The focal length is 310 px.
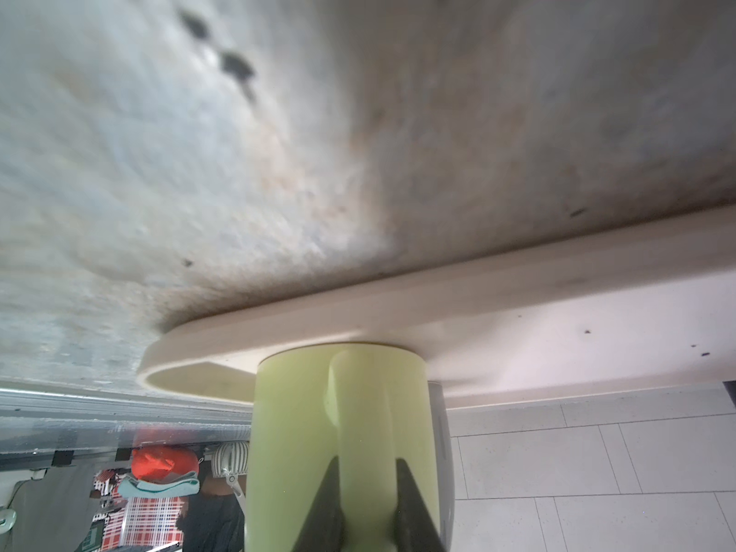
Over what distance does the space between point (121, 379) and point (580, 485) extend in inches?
32.58

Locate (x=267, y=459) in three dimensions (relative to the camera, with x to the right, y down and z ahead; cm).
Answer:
(-3.0, 5.2, 9.0)

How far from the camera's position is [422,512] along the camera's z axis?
0.217 feet

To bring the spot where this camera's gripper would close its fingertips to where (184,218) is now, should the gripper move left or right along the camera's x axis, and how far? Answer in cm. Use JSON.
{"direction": "left", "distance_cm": 3.1}

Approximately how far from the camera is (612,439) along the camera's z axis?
0.64 m

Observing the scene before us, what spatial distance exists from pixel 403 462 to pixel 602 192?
7.7 centimetres

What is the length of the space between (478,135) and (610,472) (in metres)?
0.85

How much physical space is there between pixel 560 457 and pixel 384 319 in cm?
80.5

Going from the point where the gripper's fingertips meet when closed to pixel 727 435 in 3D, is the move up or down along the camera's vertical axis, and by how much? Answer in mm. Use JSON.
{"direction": "down", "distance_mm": 234}

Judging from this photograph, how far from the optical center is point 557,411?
2.264 feet

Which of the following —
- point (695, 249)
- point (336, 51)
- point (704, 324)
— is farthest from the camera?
point (704, 324)

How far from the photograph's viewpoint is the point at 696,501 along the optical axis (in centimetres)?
57.3

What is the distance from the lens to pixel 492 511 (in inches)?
25.75

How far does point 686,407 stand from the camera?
2.065ft

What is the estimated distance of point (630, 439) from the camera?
0.64 meters

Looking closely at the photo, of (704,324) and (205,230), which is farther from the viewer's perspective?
(704,324)

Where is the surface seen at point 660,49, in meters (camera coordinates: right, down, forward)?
(0.035, -0.025, 0.039)

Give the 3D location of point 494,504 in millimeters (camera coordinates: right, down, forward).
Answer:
(279, 474, 658)

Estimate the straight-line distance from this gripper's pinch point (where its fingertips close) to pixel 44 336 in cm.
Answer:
10.9

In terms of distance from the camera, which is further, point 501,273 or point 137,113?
point 501,273

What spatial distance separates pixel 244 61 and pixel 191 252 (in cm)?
4.1

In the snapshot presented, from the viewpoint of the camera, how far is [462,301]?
64 mm

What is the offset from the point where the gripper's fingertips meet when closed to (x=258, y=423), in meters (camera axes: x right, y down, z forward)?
(-0.033, -0.012, 0.005)

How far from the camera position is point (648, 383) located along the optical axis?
0.913 feet

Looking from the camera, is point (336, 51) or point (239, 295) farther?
point (239, 295)

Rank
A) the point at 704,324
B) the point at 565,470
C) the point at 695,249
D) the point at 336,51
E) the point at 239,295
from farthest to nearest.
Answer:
1. the point at 565,470
2. the point at 704,324
3. the point at 239,295
4. the point at 695,249
5. the point at 336,51

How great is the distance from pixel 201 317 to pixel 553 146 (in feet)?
0.32
